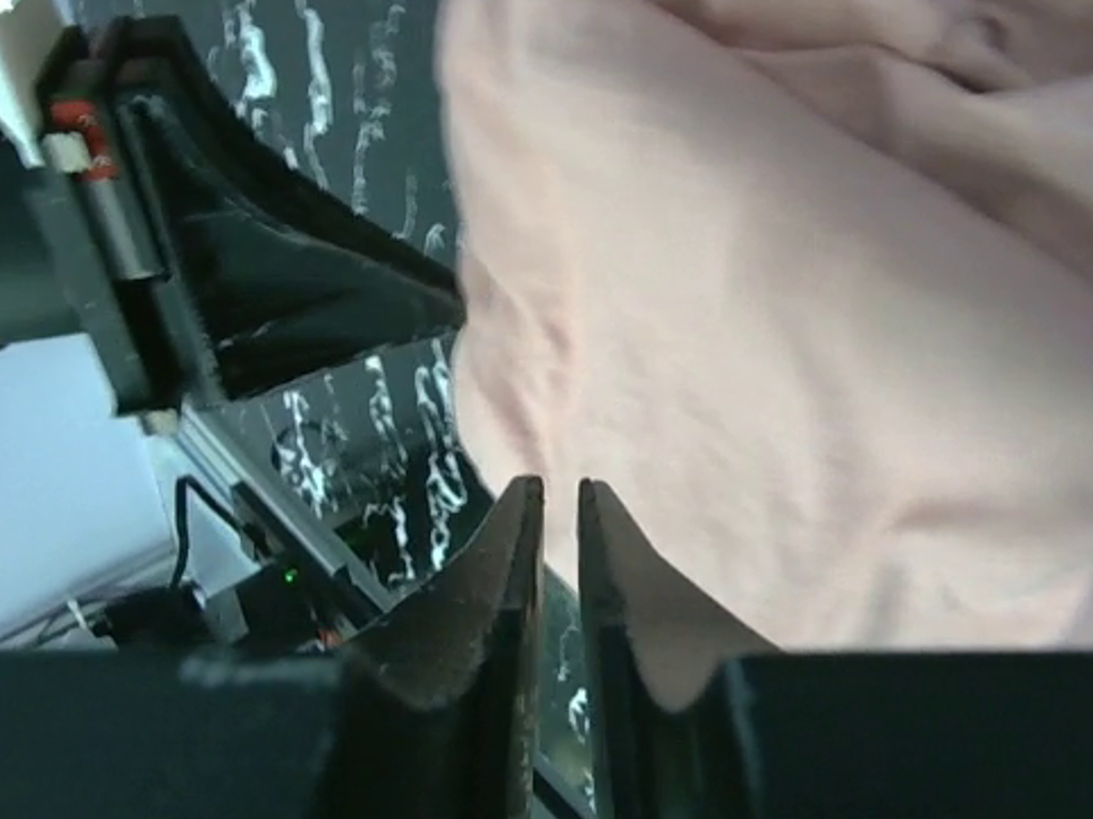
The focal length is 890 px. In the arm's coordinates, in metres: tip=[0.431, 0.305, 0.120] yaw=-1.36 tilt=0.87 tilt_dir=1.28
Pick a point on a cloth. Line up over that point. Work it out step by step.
Cloth: at (788, 277)
Where the gripper would land: (786, 361)
Gap right in the image ≈ -0.002 m
Gap up in the image ≈ 0.019 m
Image right, in the arm's axes = (cos(yaw), sin(yaw)) = (cos(-1.36), sin(-1.36)) = (0.209, -0.978)
Image up, in the arm's axes = (-sin(yaw), cos(yaw)) = (0.978, 0.209)
Move = gap right * image right + gap up * image up = -0.002 * (0.209, -0.978) + 0.019 * (0.978, 0.209) = (0.018, 0.006) m
New position = tip + move = (0.431, 0.305) + (0.018, 0.006) = (0.449, 0.311) m
Distance to move = sqrt(0.018^2 + 0.006^2) = 0.019 m
Already lined up (within 0.02 m)? 0.019 < 0.02, so yes
